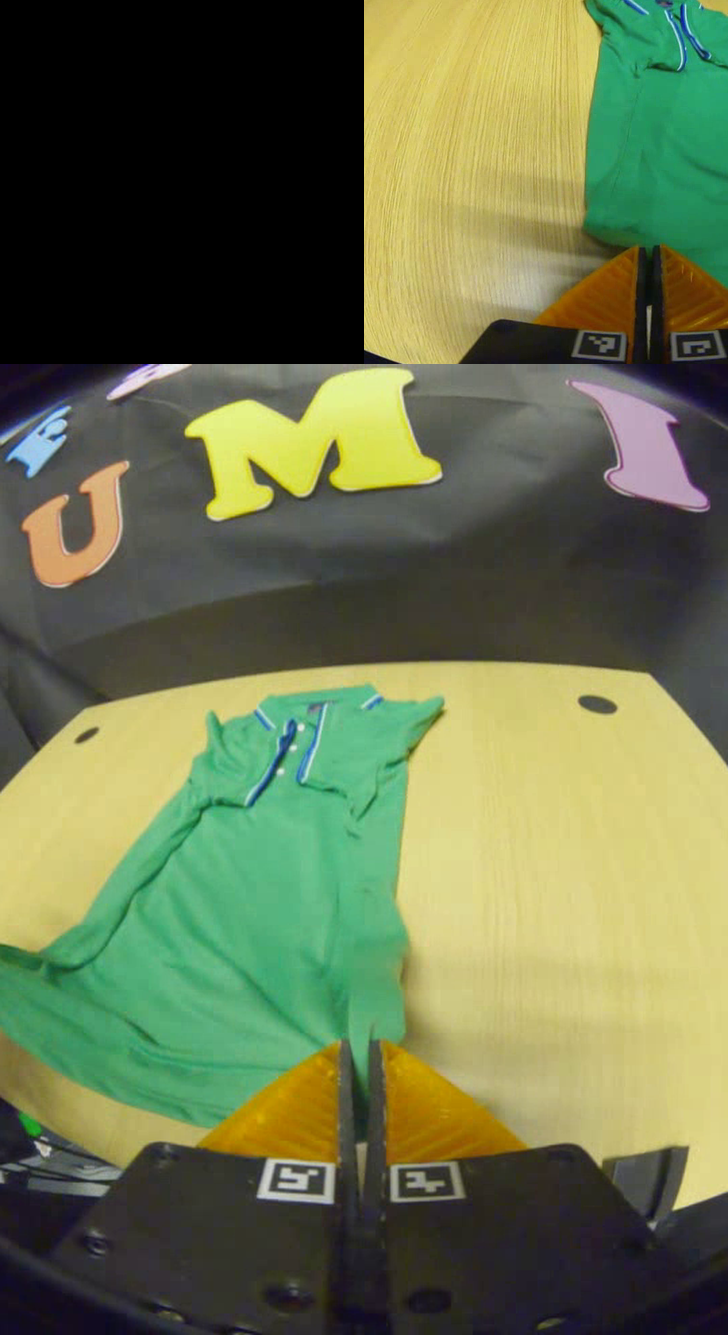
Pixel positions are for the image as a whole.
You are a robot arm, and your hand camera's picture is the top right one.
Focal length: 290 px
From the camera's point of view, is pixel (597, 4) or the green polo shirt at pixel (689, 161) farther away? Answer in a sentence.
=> The more distant is pixel (597, 4).
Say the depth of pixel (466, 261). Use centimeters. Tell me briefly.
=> Roughly 20.3 centimeters.
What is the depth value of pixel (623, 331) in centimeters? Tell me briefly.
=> Roughly 7.3 centimeters.
